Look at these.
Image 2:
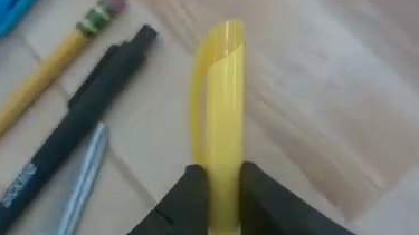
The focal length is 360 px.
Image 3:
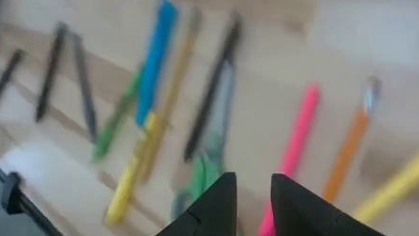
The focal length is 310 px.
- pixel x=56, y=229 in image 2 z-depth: 130 mm
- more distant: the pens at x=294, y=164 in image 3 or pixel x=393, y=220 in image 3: the pens at x=294, y=164 in image 3
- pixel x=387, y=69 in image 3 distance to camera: 217 mm
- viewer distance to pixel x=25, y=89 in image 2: 135 mm
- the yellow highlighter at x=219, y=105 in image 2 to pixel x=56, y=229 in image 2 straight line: 77 mm
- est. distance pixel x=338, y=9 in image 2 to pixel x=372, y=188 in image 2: 60 mm
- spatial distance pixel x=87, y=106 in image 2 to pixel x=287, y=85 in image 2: 71 mm
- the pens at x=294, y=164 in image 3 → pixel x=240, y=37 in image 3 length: 125 mm
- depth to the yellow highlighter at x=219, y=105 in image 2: 110 mm
